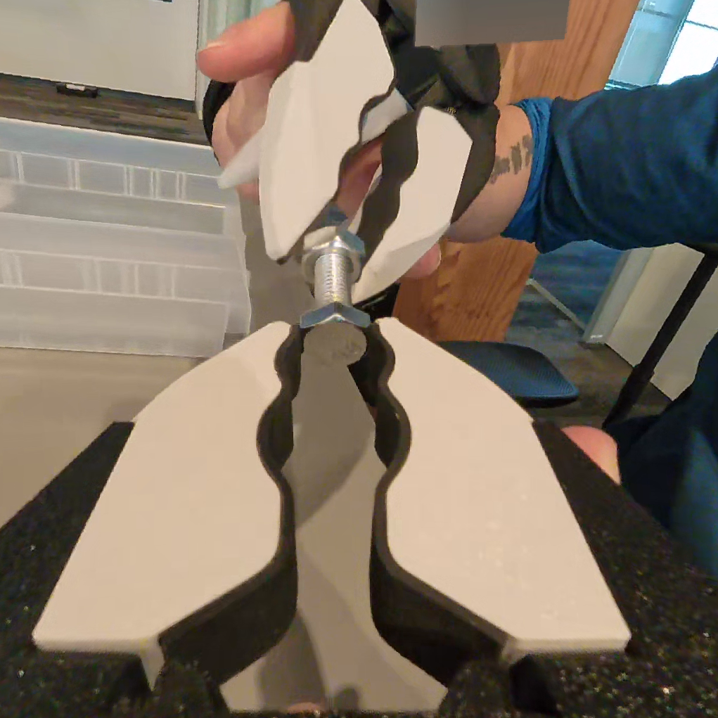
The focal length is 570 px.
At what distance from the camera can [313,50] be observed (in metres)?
0.163

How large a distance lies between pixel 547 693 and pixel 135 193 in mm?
552

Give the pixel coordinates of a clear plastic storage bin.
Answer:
(31,250)

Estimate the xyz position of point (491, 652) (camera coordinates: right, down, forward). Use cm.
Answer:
(1.4, 3.3, 6.3)

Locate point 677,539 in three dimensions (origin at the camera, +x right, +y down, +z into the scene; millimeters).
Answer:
(204, 116, 370)

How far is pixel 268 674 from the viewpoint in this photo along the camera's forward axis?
23.5 centimetres

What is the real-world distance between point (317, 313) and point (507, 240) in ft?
2.934

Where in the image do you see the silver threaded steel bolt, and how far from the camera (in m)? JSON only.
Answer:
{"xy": [332, 279], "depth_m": 0.144}

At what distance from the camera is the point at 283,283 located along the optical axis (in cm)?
54.7

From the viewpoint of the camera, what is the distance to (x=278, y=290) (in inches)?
20.99

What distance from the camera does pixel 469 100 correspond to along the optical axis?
0.703 feet

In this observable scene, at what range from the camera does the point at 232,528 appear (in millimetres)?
74

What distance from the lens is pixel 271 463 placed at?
95 millimetres

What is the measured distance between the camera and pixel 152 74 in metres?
4.457
